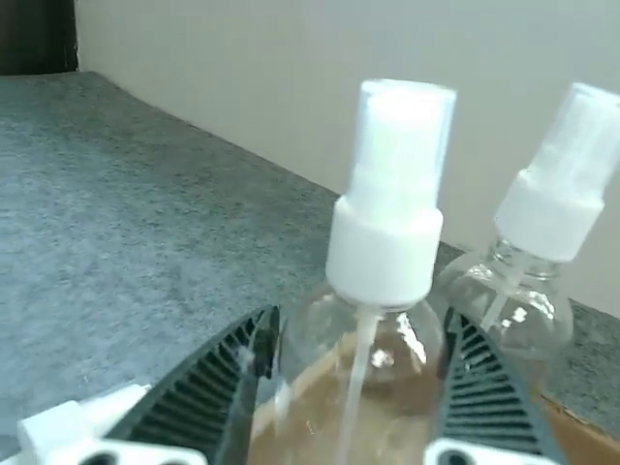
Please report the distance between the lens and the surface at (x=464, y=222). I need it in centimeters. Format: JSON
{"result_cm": 32.8}

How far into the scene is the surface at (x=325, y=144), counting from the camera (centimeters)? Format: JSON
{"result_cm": 37.7}

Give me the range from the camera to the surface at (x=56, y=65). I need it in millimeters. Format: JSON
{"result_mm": 526}

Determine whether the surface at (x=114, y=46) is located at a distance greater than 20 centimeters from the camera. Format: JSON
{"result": true}

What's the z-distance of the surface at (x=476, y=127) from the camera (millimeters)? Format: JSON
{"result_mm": 303}

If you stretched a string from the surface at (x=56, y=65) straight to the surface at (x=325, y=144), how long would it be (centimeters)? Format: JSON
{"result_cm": 37.6}

